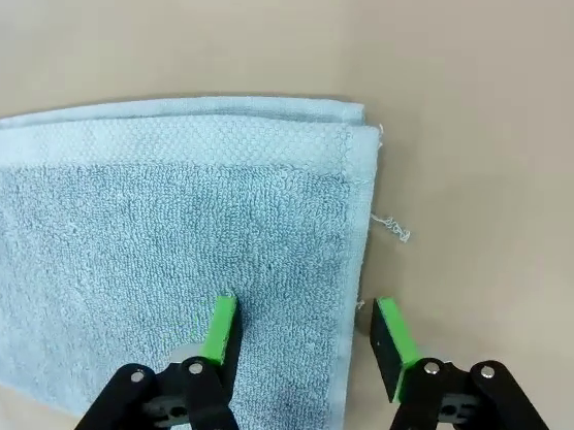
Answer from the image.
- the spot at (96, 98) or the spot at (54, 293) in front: spot at (96, 98)
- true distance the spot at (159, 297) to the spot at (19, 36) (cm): 15
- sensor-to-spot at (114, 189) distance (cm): 15
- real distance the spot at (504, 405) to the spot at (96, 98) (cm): 18
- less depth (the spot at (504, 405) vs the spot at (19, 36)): spot at (504, 405)
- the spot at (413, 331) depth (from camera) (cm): 15
